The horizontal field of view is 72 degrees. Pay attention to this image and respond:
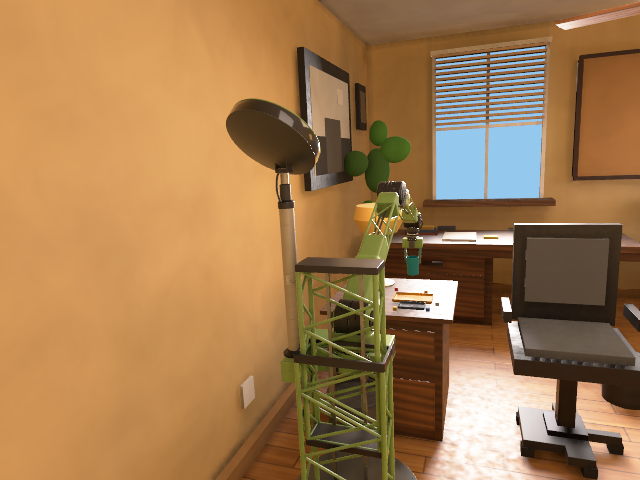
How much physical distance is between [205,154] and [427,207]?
3.431 m

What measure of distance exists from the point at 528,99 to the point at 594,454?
10.547ft

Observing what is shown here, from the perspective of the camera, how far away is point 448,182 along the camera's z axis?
4697 millimetres

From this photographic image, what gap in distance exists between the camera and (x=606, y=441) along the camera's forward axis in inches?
87.61

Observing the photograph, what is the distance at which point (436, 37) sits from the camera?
4.606 m

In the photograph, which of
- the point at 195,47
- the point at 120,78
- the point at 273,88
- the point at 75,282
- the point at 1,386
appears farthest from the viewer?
the point at 273,88

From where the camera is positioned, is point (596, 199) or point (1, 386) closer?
point (1, 386)

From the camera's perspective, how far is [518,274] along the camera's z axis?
96.05 inches

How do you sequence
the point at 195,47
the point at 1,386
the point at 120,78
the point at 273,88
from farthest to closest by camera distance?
the point at 273,88 > the point at 195,47 > the point at 120,78 > the point at 1,386

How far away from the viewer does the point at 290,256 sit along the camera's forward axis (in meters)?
1.535

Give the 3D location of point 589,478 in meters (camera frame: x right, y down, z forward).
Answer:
(1.254, 1.110, 2.065)

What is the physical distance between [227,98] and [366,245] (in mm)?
1021

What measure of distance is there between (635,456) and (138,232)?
254.2 centimetres

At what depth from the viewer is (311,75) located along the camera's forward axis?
9.998 ft

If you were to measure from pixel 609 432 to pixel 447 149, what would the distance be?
3070mm

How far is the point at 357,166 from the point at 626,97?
2.595 meters

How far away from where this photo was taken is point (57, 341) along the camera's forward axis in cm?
129.8

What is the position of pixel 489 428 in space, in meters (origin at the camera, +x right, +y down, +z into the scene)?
(0.944, 1.050, 2.471)

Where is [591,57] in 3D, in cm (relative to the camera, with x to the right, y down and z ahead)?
(250.5, -168.4, 409.5)

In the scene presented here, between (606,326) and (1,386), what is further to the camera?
(606,326)

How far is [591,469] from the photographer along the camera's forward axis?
2.054 metres

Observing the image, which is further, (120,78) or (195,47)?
(195,47)

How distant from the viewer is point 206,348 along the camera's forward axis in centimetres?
202.4
